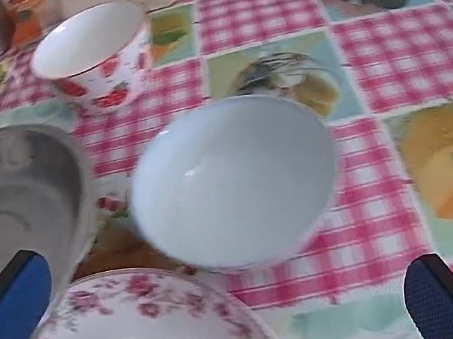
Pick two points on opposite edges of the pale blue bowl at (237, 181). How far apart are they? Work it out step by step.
Actual size ≈ 11.4 cm
Edges: (129, 191), (338, 175)
Apparent size = sqrt((338 - 129)^2 + (191 - 175)^2) = 210 px
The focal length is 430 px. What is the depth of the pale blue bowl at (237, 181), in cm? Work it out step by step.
Depth = focal length * actual size / apparent size = 430 * 11.4 / 210 = 23.3 cm
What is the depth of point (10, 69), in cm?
49.5
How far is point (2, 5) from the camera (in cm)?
53.8
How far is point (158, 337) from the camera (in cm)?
21.5
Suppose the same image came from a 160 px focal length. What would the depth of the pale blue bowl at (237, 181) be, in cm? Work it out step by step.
Depth = focal length * actual size / apparent size = 160 * 11.4 / 210 = 8.7 cm
